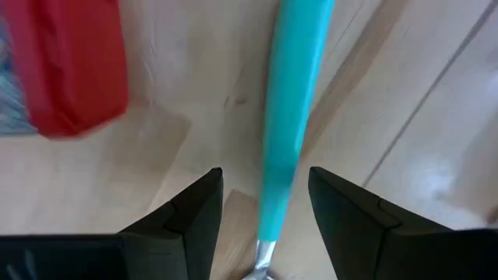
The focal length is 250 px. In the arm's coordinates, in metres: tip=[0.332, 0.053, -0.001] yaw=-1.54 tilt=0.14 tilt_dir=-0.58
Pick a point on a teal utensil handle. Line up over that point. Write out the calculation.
Teal utensil handle: at (292, 117)
Going straight down, the gripper lands at: (272, 181)
Gap right in the image ≈ 0.007 m
Gap up in the image ≈ 0.028 m
Image right, in the arm's axes = (cos(yaw), sin(yaw)) = (cos(-1.54), sin(-1.54)) = (0.031, -1.000)
Image up, in the arm's axes = (-sin(yaw), cos(yaw)) = (1.000, 0.031)
Move = gap right × image right + gap up × image up = 0.007 × (0.031, -1.000) + 0.028 × (1.000, 0.031) = (0.028, -0.006) m
Target = tip + move = (0.332, 0.053) + (0.028, -0.006) = (0.360, 0.047) m
Distance to move = √(0.028² + (-0.006)²) = 0.029 m
Lined up already (within 0.02 m)? 0.029 ≥ 0.02, so no
